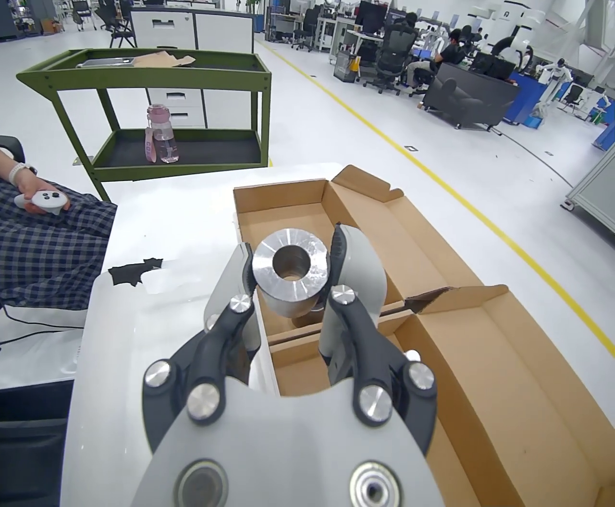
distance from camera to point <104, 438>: 24.3 centimetres
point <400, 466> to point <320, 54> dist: 693.9 centimetres
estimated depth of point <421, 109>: 333.4 centimetres
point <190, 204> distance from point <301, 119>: 235.3 centimetres
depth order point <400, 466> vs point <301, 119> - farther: Point <301, 119>
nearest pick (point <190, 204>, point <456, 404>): Point <456, 404>
